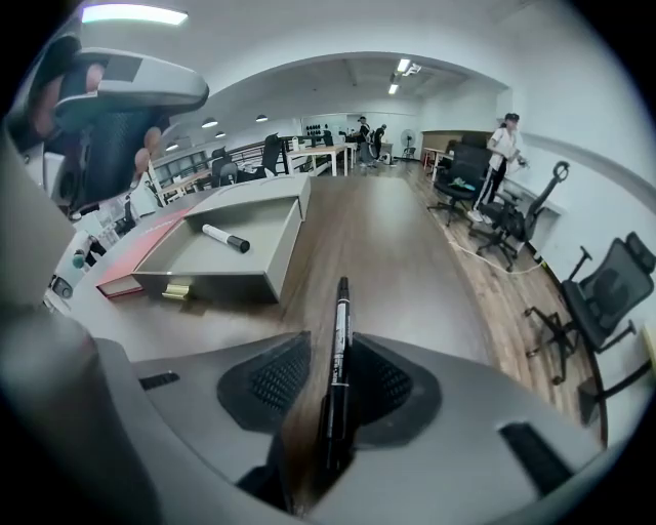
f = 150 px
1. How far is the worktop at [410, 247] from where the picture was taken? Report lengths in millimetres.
about 188 millimetres
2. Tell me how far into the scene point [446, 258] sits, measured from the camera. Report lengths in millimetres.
about 169 millimetres
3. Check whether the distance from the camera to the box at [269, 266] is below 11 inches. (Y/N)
Y
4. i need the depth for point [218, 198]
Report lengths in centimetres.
about 26.3 centimetres
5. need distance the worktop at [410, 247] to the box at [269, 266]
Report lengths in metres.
about 0.169 metres
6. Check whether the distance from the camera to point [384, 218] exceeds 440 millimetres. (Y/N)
N
